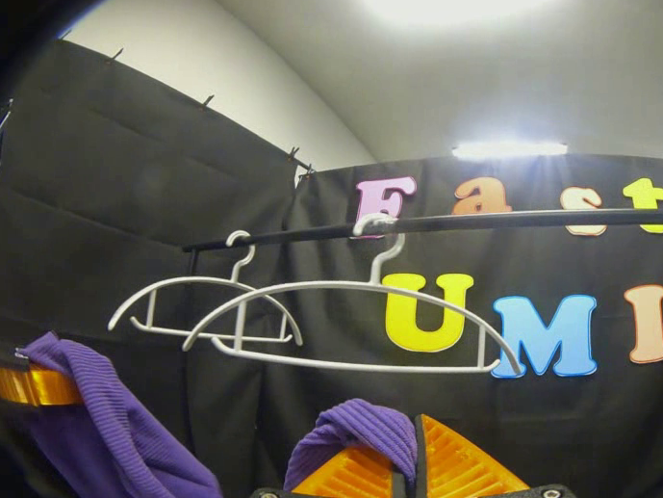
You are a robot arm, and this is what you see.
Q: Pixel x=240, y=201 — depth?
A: 1289 mm
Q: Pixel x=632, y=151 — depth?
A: 1809 mm
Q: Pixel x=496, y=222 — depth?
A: 272 mm
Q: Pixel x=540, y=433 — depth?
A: 587 mm
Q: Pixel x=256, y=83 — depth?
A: 1765 mm
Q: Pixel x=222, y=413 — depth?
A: 936 mm
